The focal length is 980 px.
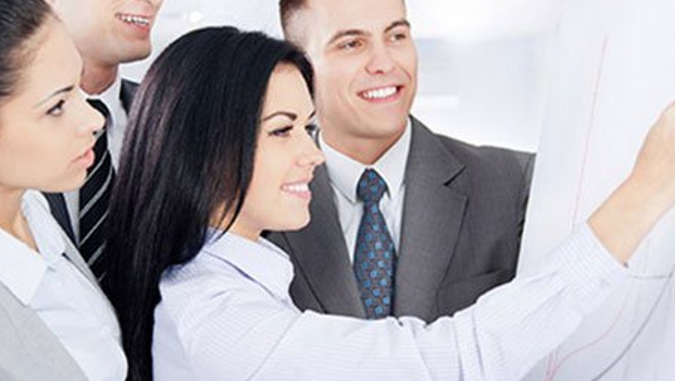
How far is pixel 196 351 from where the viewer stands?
124 centimetres

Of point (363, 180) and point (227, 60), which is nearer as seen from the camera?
point (227, 60)

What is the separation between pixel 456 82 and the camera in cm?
405

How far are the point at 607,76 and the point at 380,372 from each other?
566 mm

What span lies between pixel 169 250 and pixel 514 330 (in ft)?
1.56

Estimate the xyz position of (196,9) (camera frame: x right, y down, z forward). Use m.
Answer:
(-0.53, -0.67, 3.64)

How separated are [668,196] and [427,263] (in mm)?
678

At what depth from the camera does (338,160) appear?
1852 mm

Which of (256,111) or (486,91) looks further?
(486,91)

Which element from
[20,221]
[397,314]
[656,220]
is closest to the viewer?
[656,220]

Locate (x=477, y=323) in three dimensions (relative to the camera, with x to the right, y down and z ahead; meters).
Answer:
(0.16, 0.16, 1.16)

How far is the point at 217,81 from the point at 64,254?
343 mm

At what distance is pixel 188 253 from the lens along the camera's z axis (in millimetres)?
1319

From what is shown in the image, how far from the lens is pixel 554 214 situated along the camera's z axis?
1522mm

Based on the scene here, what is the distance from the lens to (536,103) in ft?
13.3

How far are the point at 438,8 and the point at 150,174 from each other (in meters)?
2.78

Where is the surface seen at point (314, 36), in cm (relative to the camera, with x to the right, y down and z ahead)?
(-5, -30, 191)

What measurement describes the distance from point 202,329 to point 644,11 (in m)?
0.73

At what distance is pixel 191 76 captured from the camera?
136 centimetres

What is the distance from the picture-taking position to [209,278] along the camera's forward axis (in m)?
1.29

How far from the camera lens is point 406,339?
1.18m

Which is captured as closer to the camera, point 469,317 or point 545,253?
point 469,317

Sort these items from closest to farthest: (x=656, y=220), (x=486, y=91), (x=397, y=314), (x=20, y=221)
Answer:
(x=656, y=220), (x=20, y=221), (x=397, y=314), (x=486, y=91)
